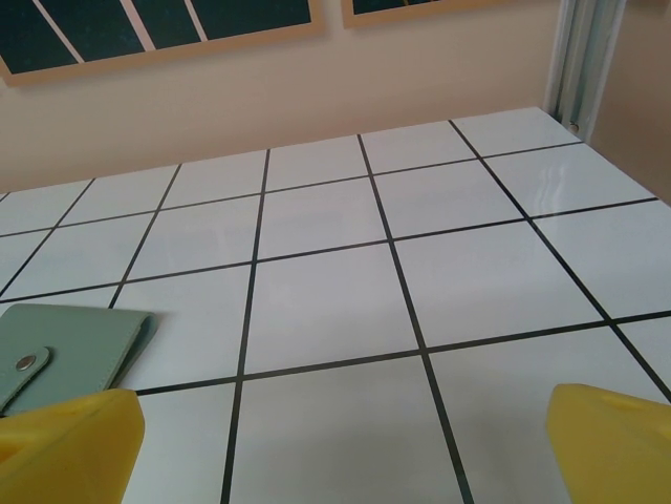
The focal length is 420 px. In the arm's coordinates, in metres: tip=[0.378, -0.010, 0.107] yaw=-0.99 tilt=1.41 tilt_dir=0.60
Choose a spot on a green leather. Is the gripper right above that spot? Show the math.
Green leather: at (85, 349)
Where the gripper would land: below the picture
Error right in the picture: about -0.159 m
Error up in the picture: about 0.107 m
Picture right, in the arm's axes = (cos(yaw), sin(yaw)) = (cos(-0.99), sin(-0.99)) = (0.549, -0.836)
Picture up, in the arm's axes = (-sin(yaw), cos(yaw)) = (0.836, 0.549)
Move = error right * picture right + error up * picture up = -0.159 * (0.549, -0.836) + 0.107 * (0.836, 0.549) = (0.002, 0.192) m
Target = tip + move = (0.378, -0.010) + (0.002, 0.192) = (0.380, 0.182) m
Distance to move = sqrt(0.002^2 + 0.192^2) = 0.192 m
Lined up (within 0.02 m)? 0.192 >= 0.02, so no
